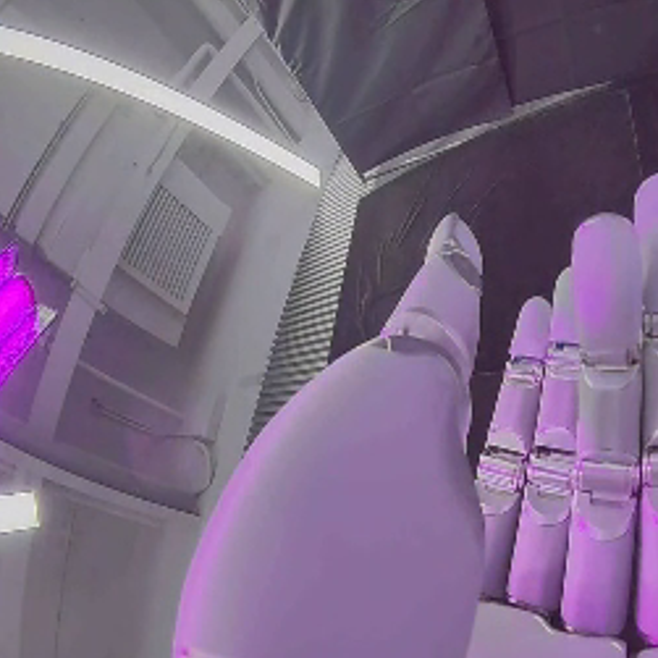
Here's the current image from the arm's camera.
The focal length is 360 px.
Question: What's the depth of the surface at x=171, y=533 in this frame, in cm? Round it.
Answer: 175 centimetres.

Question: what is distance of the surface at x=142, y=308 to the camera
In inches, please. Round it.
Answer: 80 inches or so.

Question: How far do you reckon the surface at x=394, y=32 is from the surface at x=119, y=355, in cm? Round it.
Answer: My estimate is 181 centimetres.

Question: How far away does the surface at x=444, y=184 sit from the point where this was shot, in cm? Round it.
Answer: It's 116 centimetres away.

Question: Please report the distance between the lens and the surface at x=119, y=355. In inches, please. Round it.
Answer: 75 inches or so.

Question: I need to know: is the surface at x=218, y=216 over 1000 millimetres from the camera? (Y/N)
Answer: Y.

